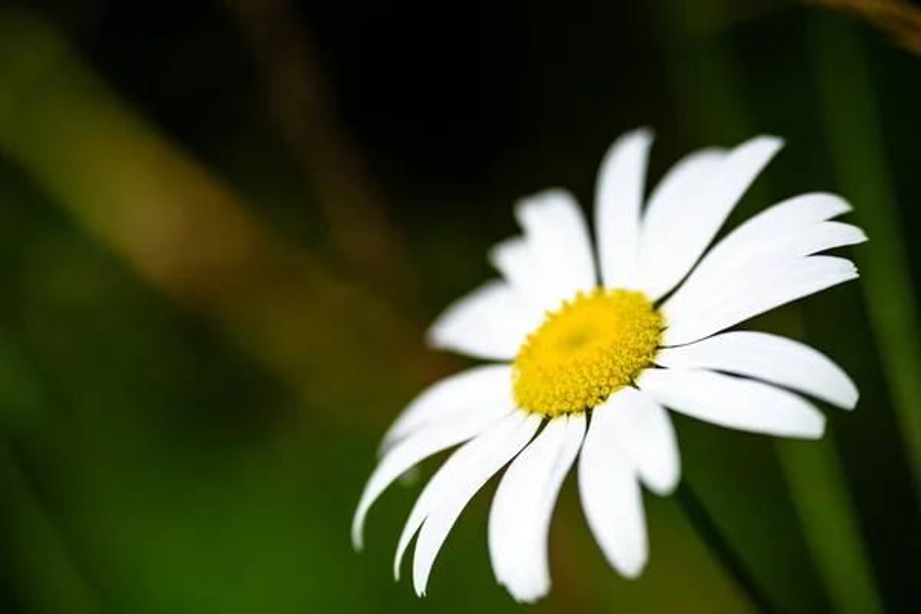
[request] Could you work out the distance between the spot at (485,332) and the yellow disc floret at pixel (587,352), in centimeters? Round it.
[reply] 3
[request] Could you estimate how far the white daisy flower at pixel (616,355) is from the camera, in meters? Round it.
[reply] 0.12
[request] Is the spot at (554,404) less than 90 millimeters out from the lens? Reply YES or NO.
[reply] NO
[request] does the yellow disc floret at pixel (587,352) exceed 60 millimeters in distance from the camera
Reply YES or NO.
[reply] YES
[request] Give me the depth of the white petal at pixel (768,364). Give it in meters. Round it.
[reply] 0.11
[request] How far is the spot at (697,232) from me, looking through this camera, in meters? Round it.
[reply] 0.13
